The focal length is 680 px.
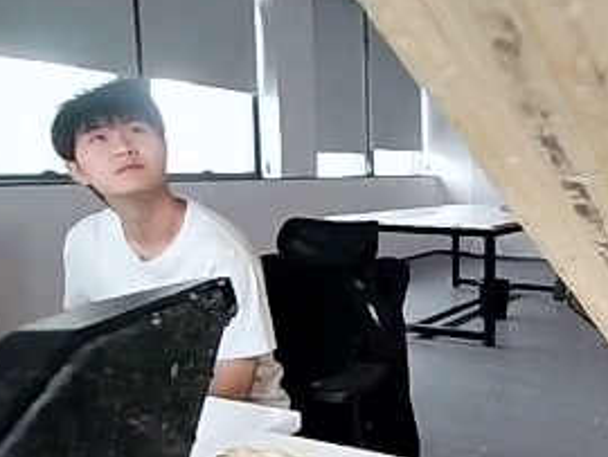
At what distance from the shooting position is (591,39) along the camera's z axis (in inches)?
2.71

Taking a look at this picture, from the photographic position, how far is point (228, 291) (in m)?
0.105

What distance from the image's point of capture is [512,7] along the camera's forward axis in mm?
70

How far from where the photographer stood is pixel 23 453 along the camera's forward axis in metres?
0.064

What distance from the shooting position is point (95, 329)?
77mm

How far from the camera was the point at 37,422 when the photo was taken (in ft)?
0.215

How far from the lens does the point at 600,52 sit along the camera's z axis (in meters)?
0.070

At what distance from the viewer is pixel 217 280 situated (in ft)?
0.335
